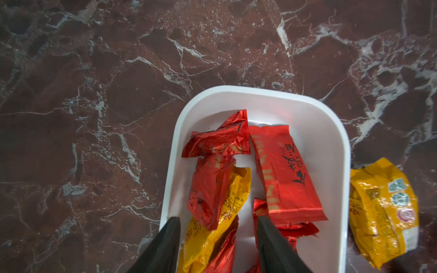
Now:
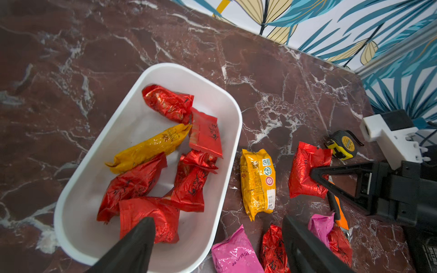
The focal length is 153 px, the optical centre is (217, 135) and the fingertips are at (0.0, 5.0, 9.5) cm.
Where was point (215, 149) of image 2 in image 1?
[309, 202]
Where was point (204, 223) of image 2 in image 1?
out of view
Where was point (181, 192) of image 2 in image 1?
out of view
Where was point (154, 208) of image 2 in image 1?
out of view
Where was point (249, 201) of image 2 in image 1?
[370, 249]
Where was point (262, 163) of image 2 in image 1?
[389, 188]
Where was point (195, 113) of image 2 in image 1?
[256, 135]
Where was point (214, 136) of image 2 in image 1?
[299, 177]
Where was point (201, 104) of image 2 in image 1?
[259, 112]
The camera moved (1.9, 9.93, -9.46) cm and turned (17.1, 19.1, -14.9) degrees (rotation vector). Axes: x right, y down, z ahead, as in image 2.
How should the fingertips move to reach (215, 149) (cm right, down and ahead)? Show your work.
Match in image 1: (309, 202)
Lens distortion: small
Without the rotation = (309, 202) rotated by (-17.1, -19.1, 14.9) degrees = (234, 271)
Parallax in y = 271 - 149 = 122 px
Pixels from centre = 271 - 135 = 136 px
Depth = (focal length · move down - pixels from centre · move ahead) / parallax = (153 · 9.93 - 136 · (-9.46)) / 122 = (1519.29 - (-1286.56)) / 122 = 2805.85 / 122 = 23.0 cm
Right of the camera ≈ -0.3 cm
Down from the camera ≈ 1.9 cm
From the fingertips = (right, down, depth) - fingertips = (-0.3, 1.9, 23.0) - (0.0, 5.0, 9.5) = (-0.3, -3.1, 13.5) cm
Between the fingers? no
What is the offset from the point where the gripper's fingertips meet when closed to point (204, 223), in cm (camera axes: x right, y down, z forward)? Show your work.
Match in image 1: out of view, so can't triangulate
Estimated depth ≈ 20.8 cm
Right of the camera ≈ -1.9 cm
Down from the camera ≈ 11.2 cm
From the fingertips = (right, down, depth) - fingertips = (-1.9, 11.2, 20.8) - (0.0, 5.0, 9.5) = (-1.9, 6.2, 11.3) cm
Between the fingers? no
